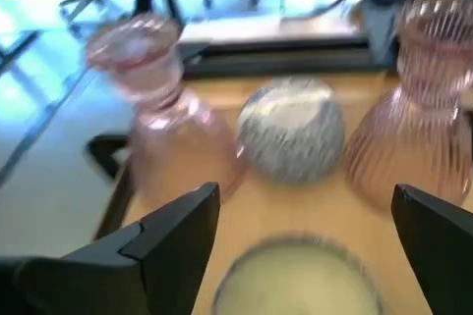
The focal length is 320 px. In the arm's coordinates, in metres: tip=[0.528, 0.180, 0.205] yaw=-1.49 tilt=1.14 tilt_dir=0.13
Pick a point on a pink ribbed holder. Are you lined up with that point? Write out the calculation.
Pink ribbed holder: pixel (430, 109)
Spot straight below the gripper: (309, 267)
Gap right in the image ~ 0.057 m
Gap up in the image ~ 0.043 m
Image right, in the arm's axes = (cos(yaw), sin(yaw)) = (cos(-1.49), sin(-1.49)) = (0.081, -0.997)
Image up, in the arm's axes = (-sin(yaw), cos(yaw)) = (0.997, 0.081)
Move = gap right * image right + gap up * image up = 0.057 * (0.081, -0.997) + 0.043 * (0.997, 0.081) = (0.047, -0.053) m
Target = tip + move = (0.528, 0.180) + (0.047, -0.053) = (0.575, 0.127) m
Distance to move = sqrt(0.047**2 + (-0.053)**2) = 0.071 m
Lined up (within 0.02 m)? 0.071 >= 0.02, so no
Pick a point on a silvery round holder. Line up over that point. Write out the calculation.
Silvery round holder: pixel (292, 138)
Spot straight below the gripper: (309, 267)
Gap right in the image ~ -0.004 m
Gap up in the image ~ 0.049 m
Image right, in the arm's axes = (cos(yaw), sin(yaw)) = (cos(-1.49), sin(-1.49)) = (0.081, -0.997)
Image up, in the arm's axes = (-sin(yaw), cos(yaw)) = (0.997, 0.081)
Move = gap right * image right + gap up * image up = -0.004 * (0.081, -0.997) + 0.049 * (0.997, 0.081) = (0.049, 0.008) m
Target = tip + move = (0.528, 0.180) + (0.049, 0.008) = (0.577, 0.188) m
Distance to move = sqrt(0.049**2 + 0.008**2) = 0.050 m
Lined up already (within 0.02 m)? 0.050 >= 0.02, so no
